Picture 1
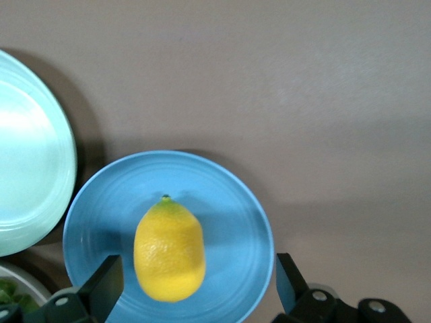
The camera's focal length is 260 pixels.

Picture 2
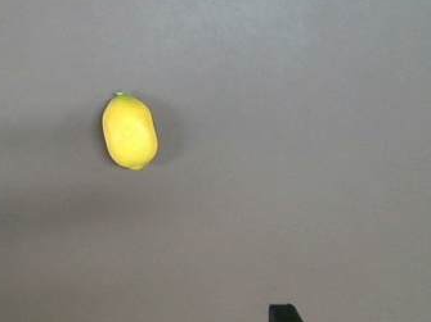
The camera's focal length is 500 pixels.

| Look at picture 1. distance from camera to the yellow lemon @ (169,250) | 201 mm |
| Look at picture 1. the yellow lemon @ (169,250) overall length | 84 mm |
